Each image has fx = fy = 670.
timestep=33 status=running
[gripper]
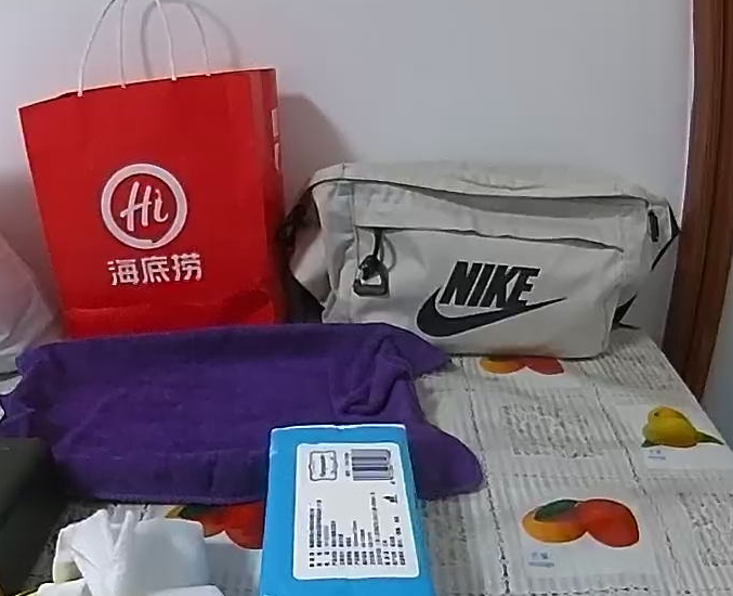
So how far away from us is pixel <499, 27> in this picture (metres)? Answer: It's 0.688 m away.
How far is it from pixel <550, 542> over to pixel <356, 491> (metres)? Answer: I get 0.142 m.
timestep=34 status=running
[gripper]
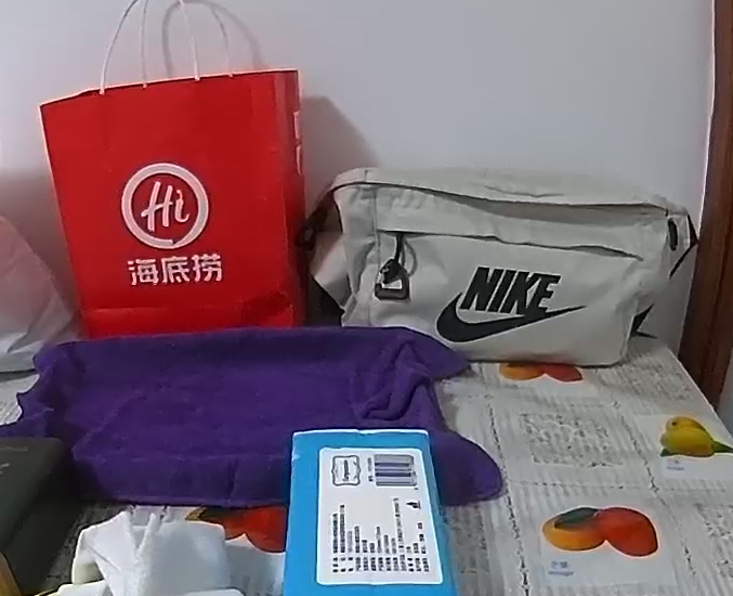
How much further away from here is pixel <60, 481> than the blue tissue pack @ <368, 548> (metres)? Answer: I'd say 0.072 m.
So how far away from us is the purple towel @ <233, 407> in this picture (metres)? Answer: 0.559 m, roughly.
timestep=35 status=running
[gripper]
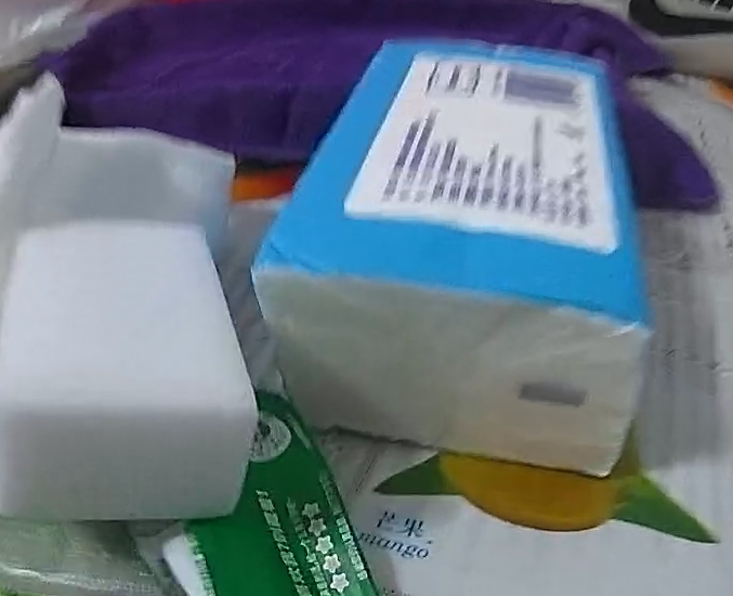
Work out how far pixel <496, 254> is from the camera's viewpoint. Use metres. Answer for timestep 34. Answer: Estimated at 0.616 m.
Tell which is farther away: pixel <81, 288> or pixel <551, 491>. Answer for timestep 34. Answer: I think pixel <81, 288>.
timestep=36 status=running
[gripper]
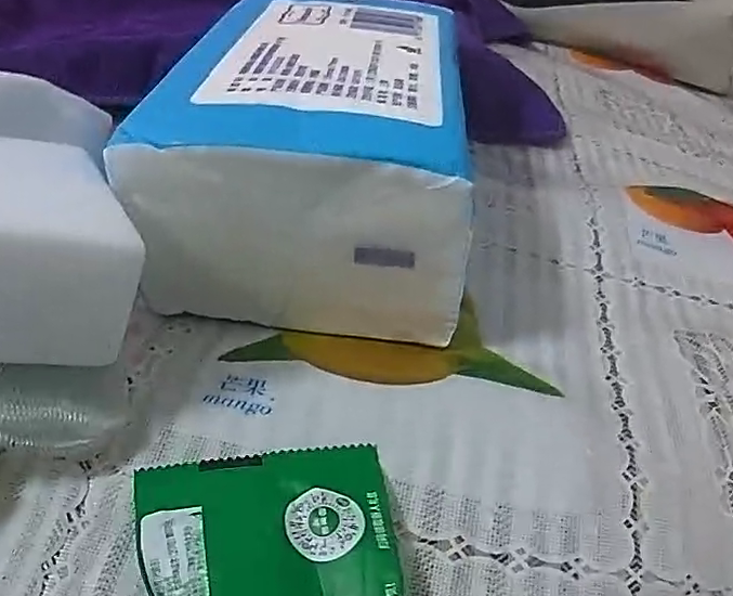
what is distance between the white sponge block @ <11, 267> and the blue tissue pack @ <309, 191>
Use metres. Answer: Estimated: 0.069 m.
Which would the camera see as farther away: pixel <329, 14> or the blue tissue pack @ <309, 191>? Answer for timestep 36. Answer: The more distant is pixel <329, 14>.
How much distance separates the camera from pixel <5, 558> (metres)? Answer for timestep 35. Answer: About 0.116 m.
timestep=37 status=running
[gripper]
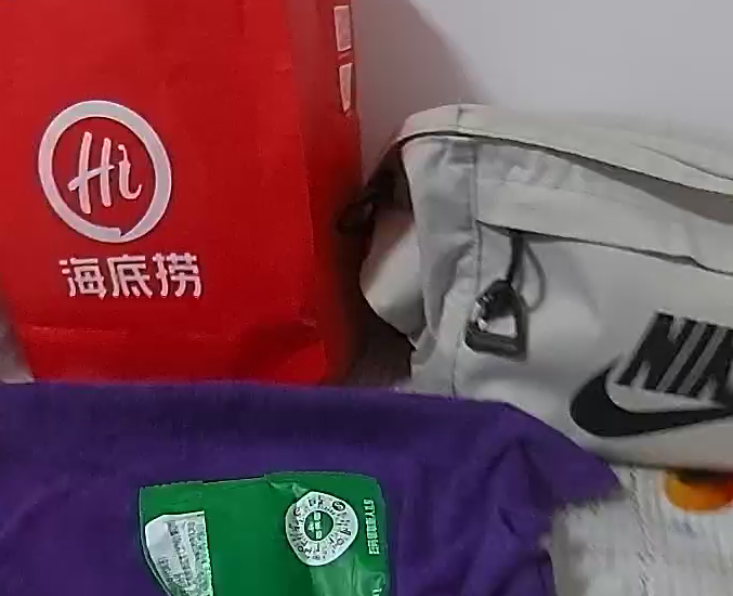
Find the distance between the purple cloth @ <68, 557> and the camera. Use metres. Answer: Around 0.291 m.
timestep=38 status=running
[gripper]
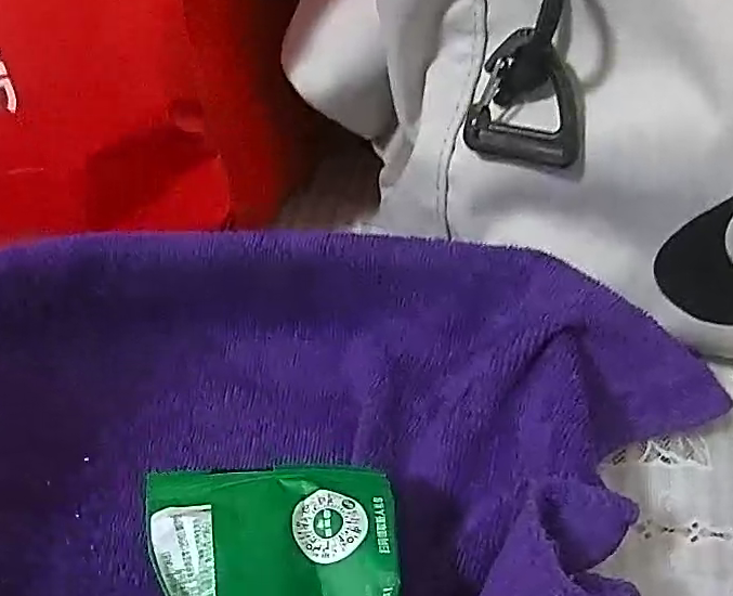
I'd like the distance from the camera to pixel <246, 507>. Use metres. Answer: Looks like 0.124 m.
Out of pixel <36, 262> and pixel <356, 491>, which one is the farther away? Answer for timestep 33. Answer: Pixel <36, 262>, it's more distant.
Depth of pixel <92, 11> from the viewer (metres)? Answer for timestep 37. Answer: Around 0.305 m.
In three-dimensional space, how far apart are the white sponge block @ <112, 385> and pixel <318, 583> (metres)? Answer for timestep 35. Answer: About 0.059 m apart.
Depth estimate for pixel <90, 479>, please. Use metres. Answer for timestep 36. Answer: I'd say 0.138 m.
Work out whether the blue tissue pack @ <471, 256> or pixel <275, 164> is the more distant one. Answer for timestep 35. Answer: That's pixel <275, 164>.
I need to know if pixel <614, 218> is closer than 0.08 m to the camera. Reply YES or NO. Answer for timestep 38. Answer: NO
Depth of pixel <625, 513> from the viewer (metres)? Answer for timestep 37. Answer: It's about 0.320 m away.
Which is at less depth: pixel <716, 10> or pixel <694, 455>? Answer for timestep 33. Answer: Pixel <694, 455> is closer to the camera.
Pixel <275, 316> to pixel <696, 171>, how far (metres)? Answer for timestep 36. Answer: My estimate is 0.246 m.
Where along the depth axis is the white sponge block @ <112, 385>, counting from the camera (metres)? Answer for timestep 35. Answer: The depth is 0.116 m.
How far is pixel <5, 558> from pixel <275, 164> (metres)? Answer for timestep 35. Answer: About 0.220 m, straight-line.
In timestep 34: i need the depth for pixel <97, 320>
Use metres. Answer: It's about 0.661 m away.
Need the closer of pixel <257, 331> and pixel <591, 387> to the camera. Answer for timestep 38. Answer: I'd say pixel <591, 387>.
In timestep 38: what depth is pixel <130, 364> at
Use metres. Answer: 0.207 m, roughly.
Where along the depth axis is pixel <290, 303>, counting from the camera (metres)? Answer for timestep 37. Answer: Pixel <290, 303> sits about 0.365 m away.
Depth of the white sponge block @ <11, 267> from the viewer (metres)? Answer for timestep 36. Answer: That's 0.117 m.
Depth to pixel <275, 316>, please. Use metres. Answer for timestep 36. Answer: About 0.180 m from the camera.
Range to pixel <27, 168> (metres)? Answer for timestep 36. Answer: About 0.147 m.
